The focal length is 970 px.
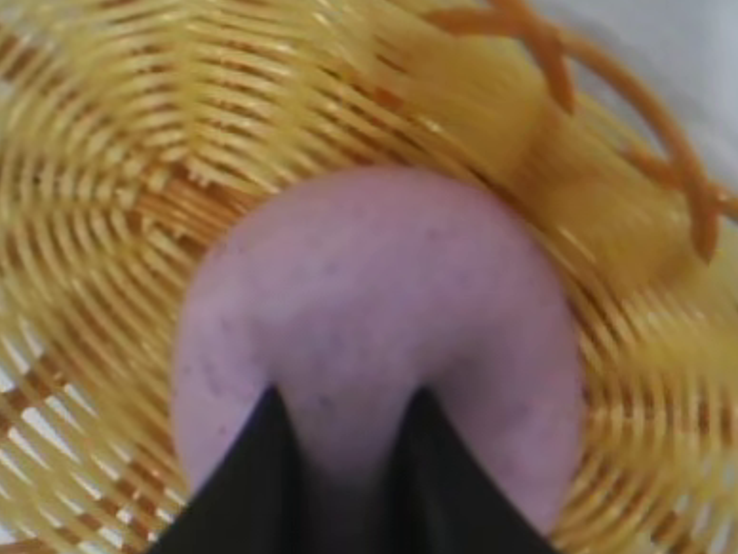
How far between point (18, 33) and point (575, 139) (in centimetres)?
8.0

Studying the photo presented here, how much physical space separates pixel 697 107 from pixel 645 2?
18 millimetres

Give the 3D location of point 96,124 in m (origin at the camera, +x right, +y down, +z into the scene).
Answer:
(-0.042, -0.023, 0.148)

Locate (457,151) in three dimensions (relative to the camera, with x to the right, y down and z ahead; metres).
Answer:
(0.013, -0.018, 0.139)

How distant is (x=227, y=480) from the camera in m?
0.10

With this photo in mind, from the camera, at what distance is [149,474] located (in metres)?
0.16

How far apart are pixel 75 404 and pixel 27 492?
15 millimetres

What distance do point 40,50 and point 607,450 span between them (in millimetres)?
103

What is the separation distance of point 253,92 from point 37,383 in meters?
0.06

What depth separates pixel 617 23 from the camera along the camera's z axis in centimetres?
14.7

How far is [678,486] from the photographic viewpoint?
0.15 metres

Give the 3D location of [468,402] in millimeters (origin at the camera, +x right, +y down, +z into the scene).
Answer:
(12, 15, 120)

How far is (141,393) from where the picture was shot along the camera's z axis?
16.3 centimetres

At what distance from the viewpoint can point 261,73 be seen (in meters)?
0.14

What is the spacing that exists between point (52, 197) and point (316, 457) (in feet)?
0.23

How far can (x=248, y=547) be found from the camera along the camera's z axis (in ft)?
0.28

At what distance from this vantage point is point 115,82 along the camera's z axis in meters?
0.14

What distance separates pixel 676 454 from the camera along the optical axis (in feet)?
0.48

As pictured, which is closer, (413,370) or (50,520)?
(413,370)
